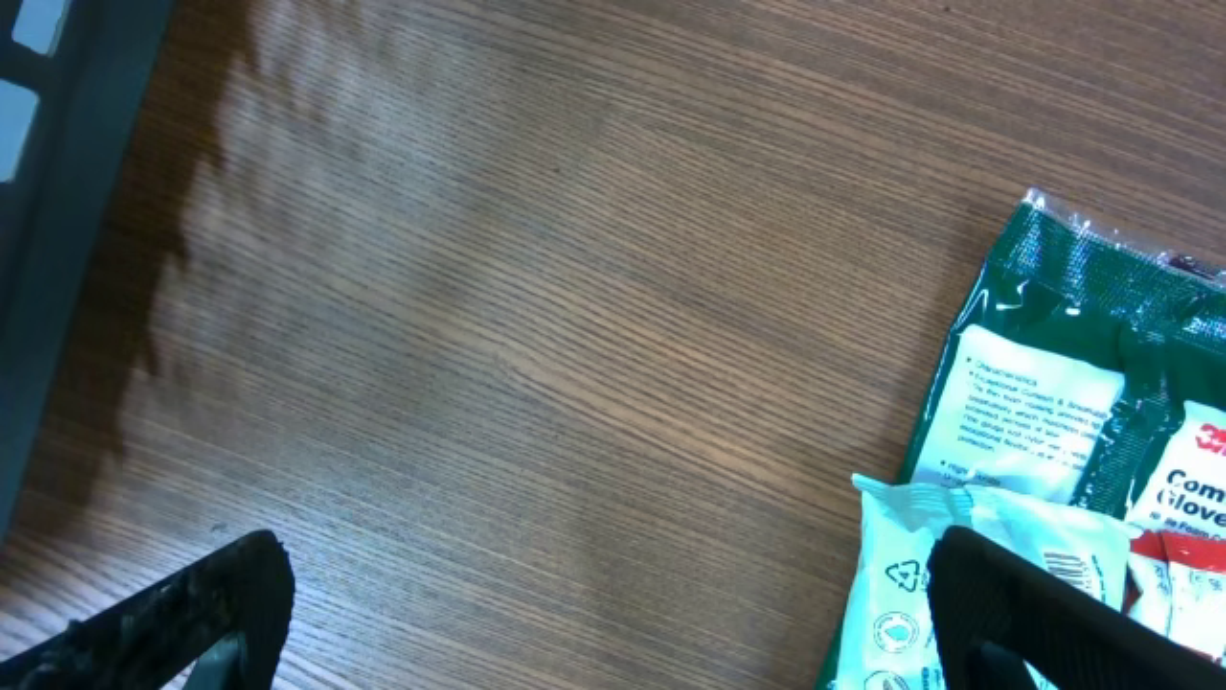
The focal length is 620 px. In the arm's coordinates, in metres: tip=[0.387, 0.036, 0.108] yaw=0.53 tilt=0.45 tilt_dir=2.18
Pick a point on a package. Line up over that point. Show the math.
Package: pixel (1069, 539)
Spot straight below the gripper: (624, 443)
Gap right in the image ≈ 0.135 m
Gap up in the image ≈ -0.023 m
Image right, in the arm's axes = (cos(yaw), sin(yaw)) = (cos(0.53), sin(0.53)) = (0.863, 0.506)
Image up, in the arm's axes = (-sin(yaw), cos(yaw)) = (-0.506, 0.863)
Move = gap right × image right + gap up × image up = 0.135 × (0.863, 0.506) + (-0.023) × (-0.506, 0.863) = (0.128, 0.048) m
Goal = tip + move = (0.387, 0.036) + (0.128, 0.048) = (0.515, 0.084) m
Distance to move = √(0.128² + 0.048²) = 0.137 m
Already lined up (within 0.02 m)? 0.137 ≥ 0.02, so no
